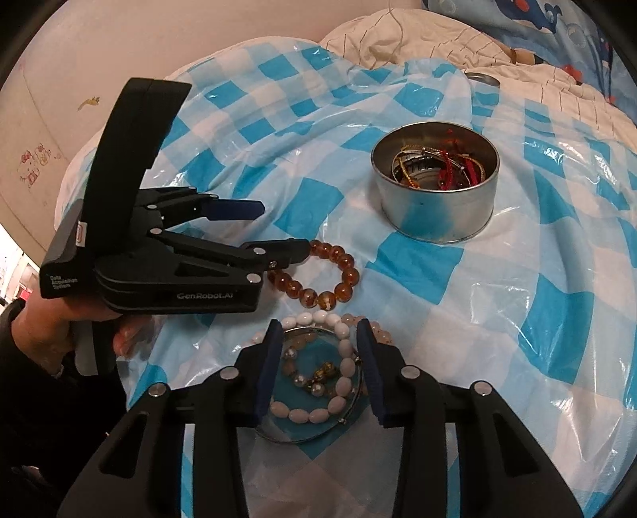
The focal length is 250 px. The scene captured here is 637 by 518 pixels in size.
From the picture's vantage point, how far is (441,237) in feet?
0.506

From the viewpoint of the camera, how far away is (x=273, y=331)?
10.3 centimetres

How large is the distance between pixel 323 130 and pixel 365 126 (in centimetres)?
4.8

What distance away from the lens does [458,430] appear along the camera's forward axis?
0.198 feet

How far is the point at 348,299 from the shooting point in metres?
0.151

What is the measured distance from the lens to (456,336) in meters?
0.114

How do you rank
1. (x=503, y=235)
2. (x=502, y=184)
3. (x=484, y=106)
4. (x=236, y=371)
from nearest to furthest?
(x=236, y=371), (x=503, y=235), (x=502, y=184), (x=484, y=106)

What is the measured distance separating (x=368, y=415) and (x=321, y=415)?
2.3 cm

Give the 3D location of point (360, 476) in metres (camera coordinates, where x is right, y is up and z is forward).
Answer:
(0.019, -0.095, 0.081)

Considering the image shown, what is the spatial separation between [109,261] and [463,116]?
0.331 m

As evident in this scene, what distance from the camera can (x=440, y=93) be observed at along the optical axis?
0.758 feet

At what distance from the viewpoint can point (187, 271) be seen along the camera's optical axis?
0.102m

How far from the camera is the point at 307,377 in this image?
121mm

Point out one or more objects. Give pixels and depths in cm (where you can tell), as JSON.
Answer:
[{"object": "round metal tin", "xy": [438, 215], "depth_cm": 14.1}, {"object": "pale pink bead bracelet", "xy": [381, 336]}, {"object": "white oval-bead bracelet", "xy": [342, 370]}, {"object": "gold charm", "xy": [318, 377], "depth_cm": 11.8}, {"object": "thin metal bangle", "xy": [302, 436]}]

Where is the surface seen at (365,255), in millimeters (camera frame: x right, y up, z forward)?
(32, 8, 169)

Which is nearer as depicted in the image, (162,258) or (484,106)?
(162,258)

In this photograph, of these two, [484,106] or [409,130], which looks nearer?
[409,130]

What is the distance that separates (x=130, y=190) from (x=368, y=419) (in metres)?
0.148
